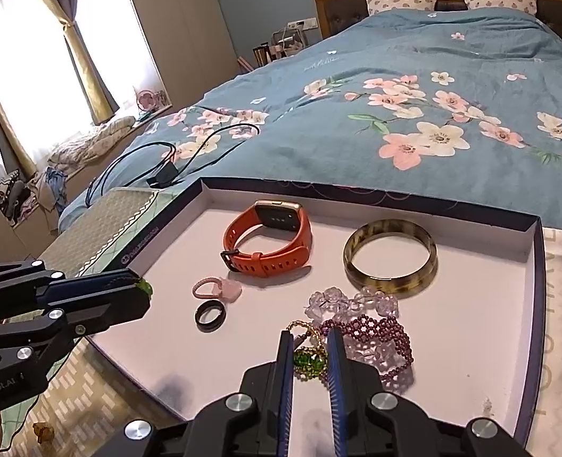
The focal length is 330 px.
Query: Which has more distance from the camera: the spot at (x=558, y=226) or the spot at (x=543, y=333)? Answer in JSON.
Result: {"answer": "spot at (x=558, y=226)"}
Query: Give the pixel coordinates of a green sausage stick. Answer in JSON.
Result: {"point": null}
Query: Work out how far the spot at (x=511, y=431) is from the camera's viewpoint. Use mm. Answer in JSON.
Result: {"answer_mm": 97}
